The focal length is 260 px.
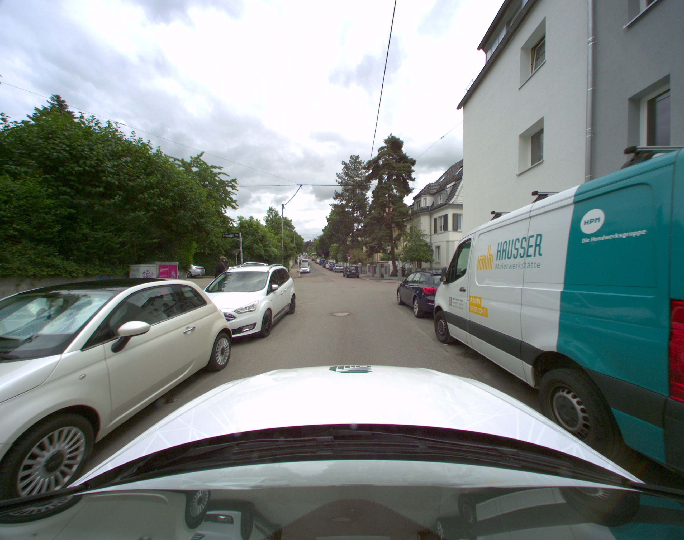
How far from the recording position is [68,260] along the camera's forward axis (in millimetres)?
6550

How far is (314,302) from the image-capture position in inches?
438

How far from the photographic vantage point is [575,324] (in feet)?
6.86

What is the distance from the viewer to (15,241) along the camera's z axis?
5.42 metres

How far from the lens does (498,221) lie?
3433mm

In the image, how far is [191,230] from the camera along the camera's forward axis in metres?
9.15

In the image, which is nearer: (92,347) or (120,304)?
(92,347)

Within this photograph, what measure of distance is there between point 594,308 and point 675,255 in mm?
586

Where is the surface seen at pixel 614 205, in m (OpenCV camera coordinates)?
(1.97, -0.46, 1.88)

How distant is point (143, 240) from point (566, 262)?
10.2 m

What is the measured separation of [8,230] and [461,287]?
895cm

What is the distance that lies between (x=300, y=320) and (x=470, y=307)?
4917mm

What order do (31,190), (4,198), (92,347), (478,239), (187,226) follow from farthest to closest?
1. (187,226)
2. (31,190)
3. (4,198)
4. (478,239)
5. (92,347)

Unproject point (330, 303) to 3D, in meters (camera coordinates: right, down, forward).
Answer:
(-0.70, 1.46, 10.86)

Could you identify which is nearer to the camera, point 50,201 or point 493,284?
point 493,284

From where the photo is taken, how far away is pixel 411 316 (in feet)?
27.3

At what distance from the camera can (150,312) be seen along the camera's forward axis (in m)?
3.27

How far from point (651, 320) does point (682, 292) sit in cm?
23

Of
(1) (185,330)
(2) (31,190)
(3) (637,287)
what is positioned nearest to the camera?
(3) (637,287)

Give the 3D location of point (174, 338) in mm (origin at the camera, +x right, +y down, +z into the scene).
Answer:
(-1988, 798, 2955)

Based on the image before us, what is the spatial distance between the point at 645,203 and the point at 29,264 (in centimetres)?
968

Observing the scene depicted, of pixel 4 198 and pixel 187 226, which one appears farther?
pixel 187 226

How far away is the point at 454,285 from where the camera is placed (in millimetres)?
4703
